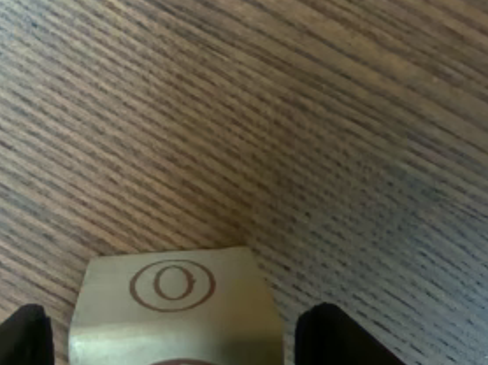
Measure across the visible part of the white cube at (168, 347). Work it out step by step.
Physical span ≈ 3.0 cm
Opposite edges: (69, 347), (281, 347)
Span in pixels = 281 − 69 = 212 px
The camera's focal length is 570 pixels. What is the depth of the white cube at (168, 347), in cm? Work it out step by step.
Distance from the camera = focal length × physical span ÷ span in pixels = 570 × 3.0 ÷ 212 = 8.1 cm
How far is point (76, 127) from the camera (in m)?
0.104
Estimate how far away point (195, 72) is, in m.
0.103
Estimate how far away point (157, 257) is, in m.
0.105
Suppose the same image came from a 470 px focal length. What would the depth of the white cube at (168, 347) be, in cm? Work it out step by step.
Distance from the camera = focal length × physical span ÷ span in pixels = 470 × 3.0 ÷ 212 = 6.7 cm
